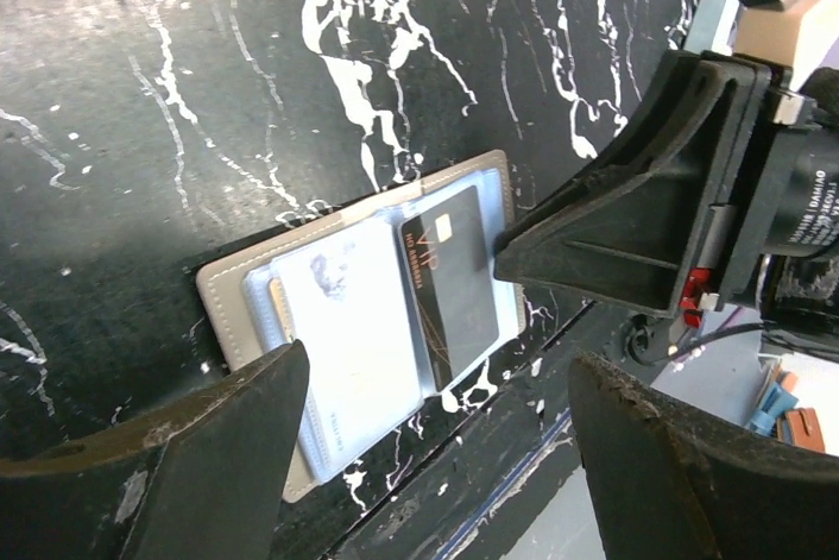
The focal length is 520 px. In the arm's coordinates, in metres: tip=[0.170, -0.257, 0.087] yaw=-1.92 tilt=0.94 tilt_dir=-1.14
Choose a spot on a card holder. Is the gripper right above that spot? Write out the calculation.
Card holder: pixel (315, 285)
Spot straight below the gripper: (321, 306)
Gap right in the image ≈ -0.002 m
Gap up in the image ≈ 0.009 m
Image right, in the arm's axes = (cos(yaw), sin(yaw)) = (cos(-1.92), sin(-1.92)) = (-0.342, -0.940)
Image up, in the arm's axes = (-sin(yaw), cos(yaw)) = (0.940, -0.342)
Move = gap right * image right + gap up * image up = -0.002 * (-0.342, -0.940) + 0.009 * (0.940, -0.342) = (0.009, -0.001) m
New position = tip + move = (0.170, -0.257) + (0.009, -0.001) = (0.179, -0.258) m
Distance to move = sqrt(0.009^2 + (-0.001)^2) = 0.009 m
Lined up (within 0.02 m)? 0.009 < 0.02, so yes
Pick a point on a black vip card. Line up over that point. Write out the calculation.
Black vip card: pixel (445, 252)
Spot straight below the gripper: (321, 306)
Gap right in the image ≈ 0.063 m
Gap up in the image ≈ 0.012 m
Image right, in the arm's axes = (cos(yaw), sin(yaw)) = (cos(-1.92), sin(-1.92)) = (-0.342, -0.940)
Image up, in the arm's axes = (-sin(yaw), cos(yaw)) = (0.940, -0.342)
Move = gap right * image right + gap up * image up = 0.063 * (-0.342, -0.940) + 0.012 * (0.940, -0.342) = (-0.010, -0.063) m
New position = tip + move = (0.170, -0.257) + (-0.010, -0.063) = (0.160, -0.320) m
Distance to move = sqrt((-0.010)^2 + (-0.063)^2) = 0.064 m
Lined up before moving (within 0.02 m)? 0.064 >= 0.02, so no
